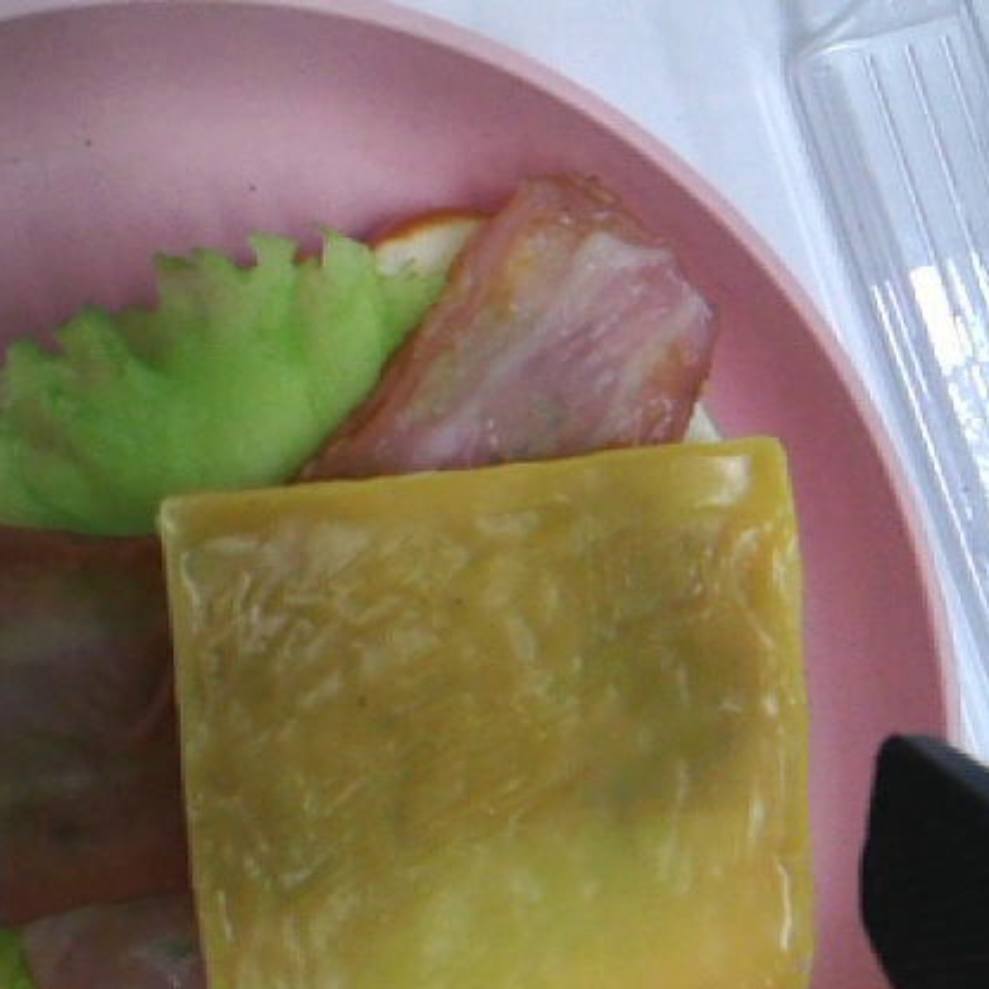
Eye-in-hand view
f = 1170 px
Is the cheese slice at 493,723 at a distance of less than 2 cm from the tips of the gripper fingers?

No

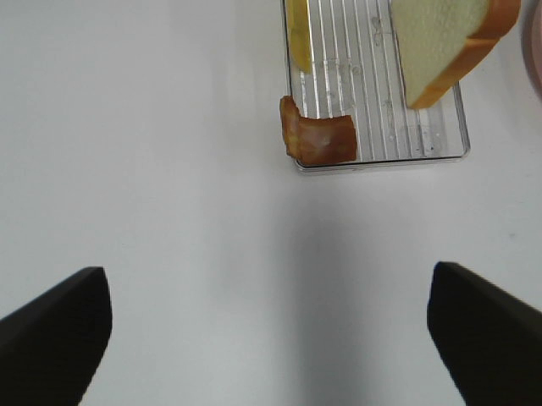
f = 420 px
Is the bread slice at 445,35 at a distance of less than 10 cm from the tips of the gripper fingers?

No

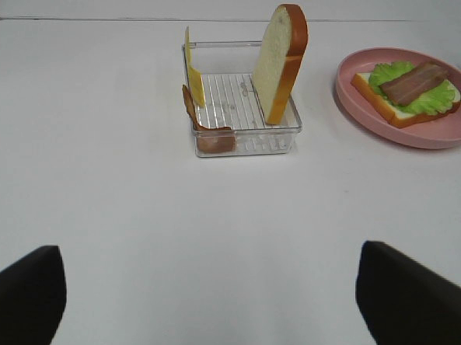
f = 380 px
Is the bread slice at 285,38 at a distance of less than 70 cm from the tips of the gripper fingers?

Yes

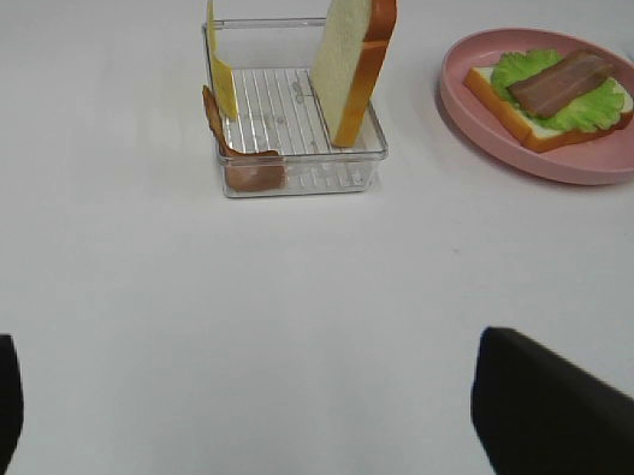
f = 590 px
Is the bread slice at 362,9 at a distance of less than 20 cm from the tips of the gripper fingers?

No

